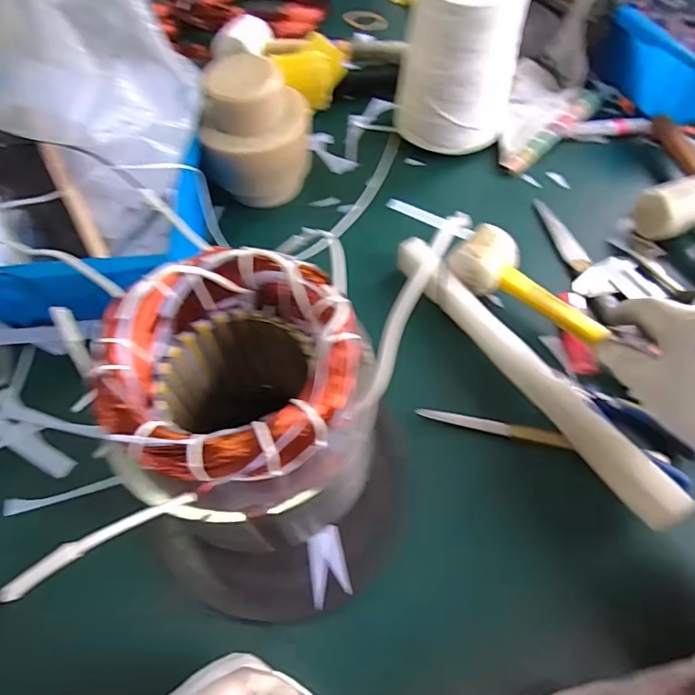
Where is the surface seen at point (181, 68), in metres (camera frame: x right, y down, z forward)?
(-0.147, -0.247, 0.429)

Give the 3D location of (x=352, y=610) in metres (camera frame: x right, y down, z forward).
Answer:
(0.003, 0.193, 0.356)

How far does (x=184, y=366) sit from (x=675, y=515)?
0.332 m

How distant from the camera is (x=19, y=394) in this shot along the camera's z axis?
425mm

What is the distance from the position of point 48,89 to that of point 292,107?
20.9 centimetres

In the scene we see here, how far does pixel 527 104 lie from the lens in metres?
0.599

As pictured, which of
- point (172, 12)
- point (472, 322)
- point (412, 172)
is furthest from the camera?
point (172, 12)

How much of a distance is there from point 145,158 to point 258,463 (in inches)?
12.54

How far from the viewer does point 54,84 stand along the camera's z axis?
37.4cm

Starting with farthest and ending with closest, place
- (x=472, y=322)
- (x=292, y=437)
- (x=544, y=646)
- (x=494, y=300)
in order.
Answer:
(x=494, y=300) > (x=472, y=322) > (x=544, y=646) > (x=292, y=437)

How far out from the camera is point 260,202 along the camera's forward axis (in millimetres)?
528

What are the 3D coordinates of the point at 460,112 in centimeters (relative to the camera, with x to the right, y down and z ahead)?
(12.0, -24.9, 52.3)

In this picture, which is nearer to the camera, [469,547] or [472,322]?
[469,547]

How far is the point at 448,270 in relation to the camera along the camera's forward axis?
17.34 inches

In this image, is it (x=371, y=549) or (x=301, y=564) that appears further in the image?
(x=371, y=549)

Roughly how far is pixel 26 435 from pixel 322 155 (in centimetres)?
42.4

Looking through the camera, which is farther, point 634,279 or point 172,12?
point 172,12

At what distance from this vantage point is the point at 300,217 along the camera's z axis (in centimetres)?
56.8

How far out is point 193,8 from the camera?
73.9cm

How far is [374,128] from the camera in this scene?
0.603 metres

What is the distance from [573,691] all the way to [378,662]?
125mm

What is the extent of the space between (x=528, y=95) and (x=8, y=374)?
662mm

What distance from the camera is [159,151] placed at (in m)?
0.413
